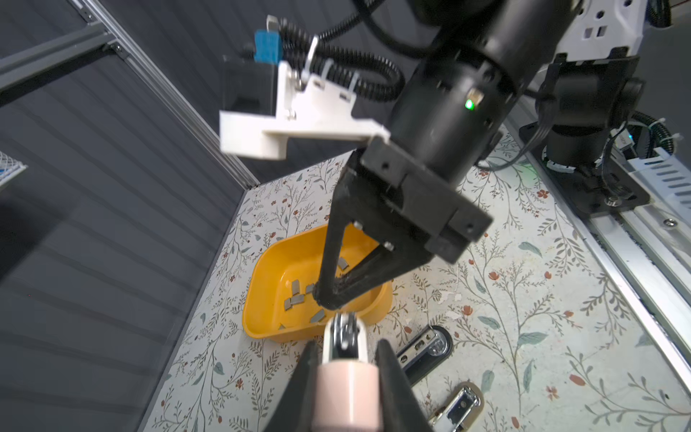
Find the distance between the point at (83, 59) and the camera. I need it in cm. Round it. I'd estimate 50 cm.
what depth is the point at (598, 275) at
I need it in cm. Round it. Close to 28 cm.
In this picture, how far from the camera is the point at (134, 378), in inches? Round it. The depth is 18 in.
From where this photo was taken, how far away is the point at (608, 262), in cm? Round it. Depth: 28 cm.
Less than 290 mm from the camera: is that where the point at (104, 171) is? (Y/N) N
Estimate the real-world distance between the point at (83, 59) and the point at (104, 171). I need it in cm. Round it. ~22 cm
